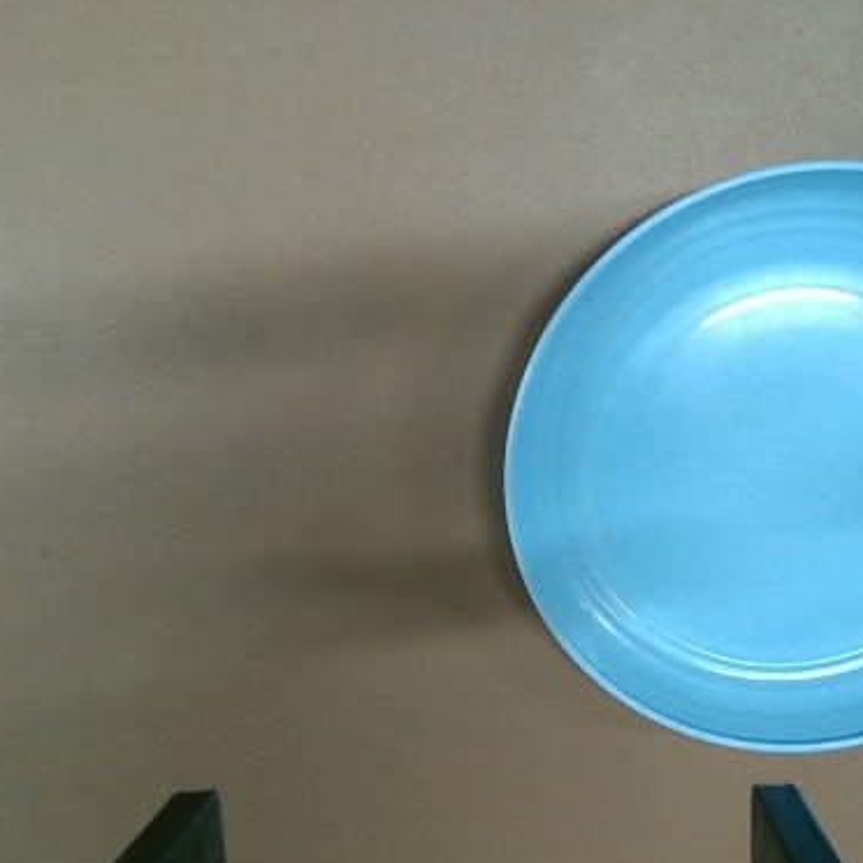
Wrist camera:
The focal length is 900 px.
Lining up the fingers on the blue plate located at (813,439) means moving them 10.1 centimetres right and 5.4 centimetres up.
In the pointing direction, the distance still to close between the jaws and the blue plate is 14.5 centimetres.
